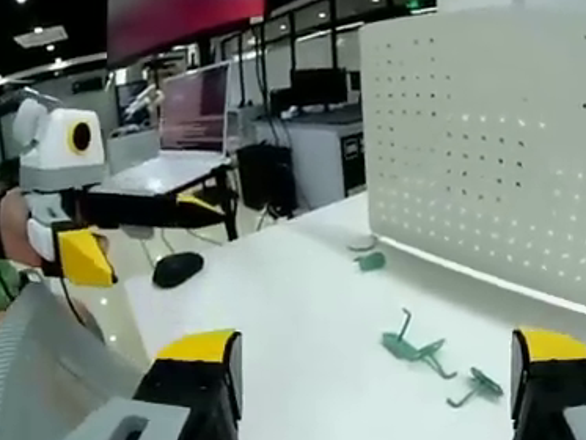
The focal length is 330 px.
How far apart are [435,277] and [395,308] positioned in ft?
0.30

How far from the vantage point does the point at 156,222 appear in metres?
0.28

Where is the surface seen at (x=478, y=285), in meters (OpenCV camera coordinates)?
(0.251, 0.098, 0.404)

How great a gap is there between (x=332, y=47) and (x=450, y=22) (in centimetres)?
450.0

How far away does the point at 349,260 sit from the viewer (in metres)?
0.53

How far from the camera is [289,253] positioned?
58.4 centimetres

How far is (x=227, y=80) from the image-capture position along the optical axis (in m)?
0.75

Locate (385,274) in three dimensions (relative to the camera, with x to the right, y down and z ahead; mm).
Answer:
(136, 83, 481)

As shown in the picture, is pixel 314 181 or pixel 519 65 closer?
pixel 519 65

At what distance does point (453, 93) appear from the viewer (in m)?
0.36

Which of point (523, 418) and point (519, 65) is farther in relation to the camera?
point (519, 65)

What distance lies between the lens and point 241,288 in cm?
49.8

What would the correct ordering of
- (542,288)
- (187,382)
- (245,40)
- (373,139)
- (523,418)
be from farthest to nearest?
(245,40)
(373,139)
(542,288)
(187,382)
(523,418)

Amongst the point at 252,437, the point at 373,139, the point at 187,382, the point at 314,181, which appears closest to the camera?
the point at 187,382

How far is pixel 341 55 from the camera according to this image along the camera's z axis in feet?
13.87

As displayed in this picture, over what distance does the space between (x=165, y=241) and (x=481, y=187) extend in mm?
2506

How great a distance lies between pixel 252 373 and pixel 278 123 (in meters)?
2.70

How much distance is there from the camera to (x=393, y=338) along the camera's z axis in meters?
0.34

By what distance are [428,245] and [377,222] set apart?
109 mm

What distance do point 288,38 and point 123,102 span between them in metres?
2.98

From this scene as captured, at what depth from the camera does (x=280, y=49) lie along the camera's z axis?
4921mm

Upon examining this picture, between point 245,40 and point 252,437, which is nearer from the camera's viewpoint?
point 252,437

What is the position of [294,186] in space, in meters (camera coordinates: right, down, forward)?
(0.012, -0.286, 2.835)
